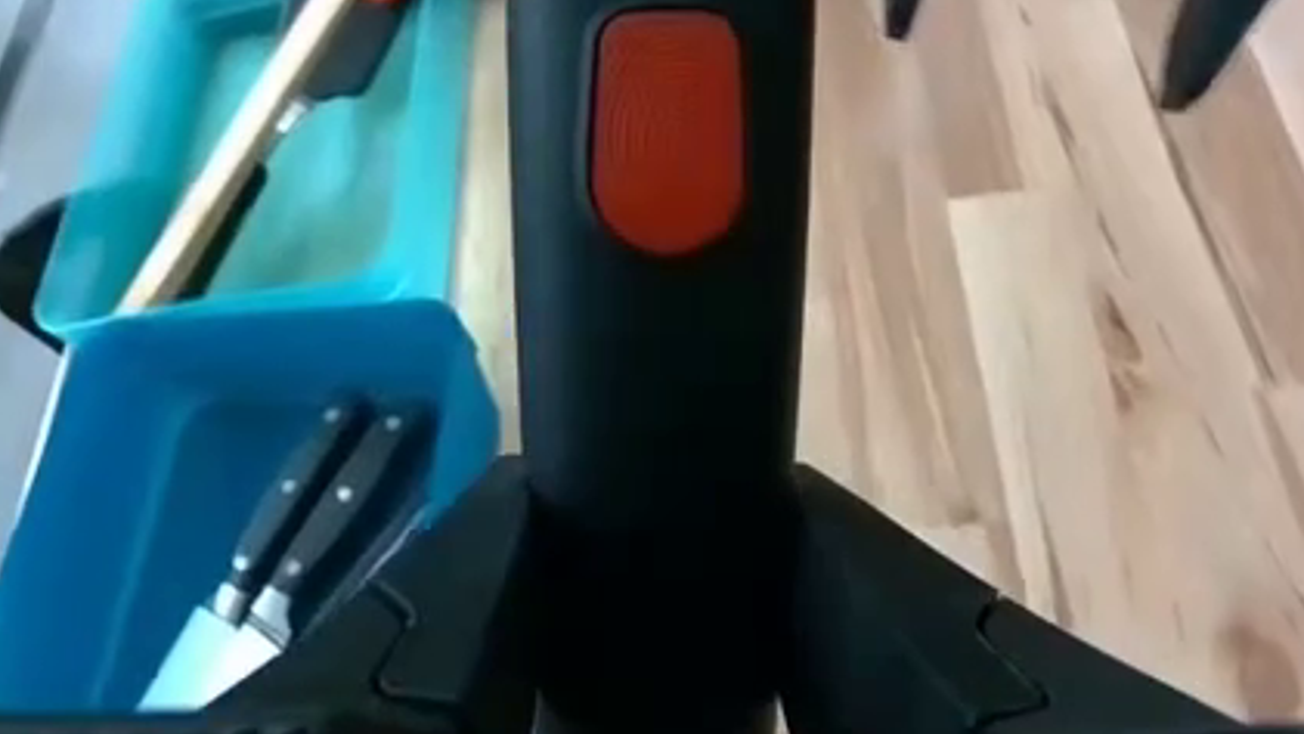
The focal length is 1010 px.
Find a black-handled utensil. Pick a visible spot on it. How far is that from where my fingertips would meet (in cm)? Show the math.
Where the fingertips would meet: pixel (654, 530), depth ~ 11.0 cm
Black-handled utensil: pixel (664, 159), depth ~ 8.3 cm
Forward = object depth - fingertip depth = 8.3 - 11.0 = -2.7 cm
Right of the fingertips ~ -0.2 cm
Down from the fingertips ~ -3.5 cm
Straight-line distance = sqrt(forward**2 + right**2 + down**2) = sqrt((-2.7)**2 + (-0.2)**2 + (-3.5)**2) = 4.4 cm
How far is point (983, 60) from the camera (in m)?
0.466
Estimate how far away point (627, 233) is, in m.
0.084
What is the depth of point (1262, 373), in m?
0.361
